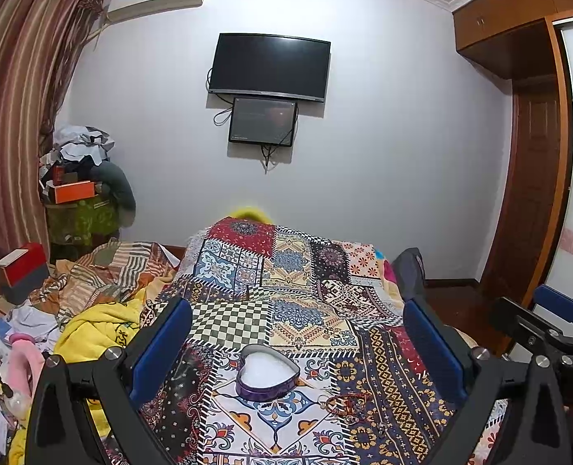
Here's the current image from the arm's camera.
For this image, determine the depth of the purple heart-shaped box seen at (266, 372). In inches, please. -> roughly 14.1 inches
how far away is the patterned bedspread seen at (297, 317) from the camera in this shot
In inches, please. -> roughly 19.8 inches
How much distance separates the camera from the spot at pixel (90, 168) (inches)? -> roughly 46.7 inches
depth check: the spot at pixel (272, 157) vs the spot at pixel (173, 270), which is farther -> the spot at pixel (272, 157)
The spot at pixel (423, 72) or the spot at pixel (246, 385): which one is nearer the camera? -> the spot at pixel (246, 385)
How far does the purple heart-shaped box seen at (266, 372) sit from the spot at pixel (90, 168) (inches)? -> roughly 62.2 inches
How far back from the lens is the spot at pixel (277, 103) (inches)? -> roughly 55.0 inches
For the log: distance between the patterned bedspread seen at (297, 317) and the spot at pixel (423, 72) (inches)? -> roughly 74.0 inches
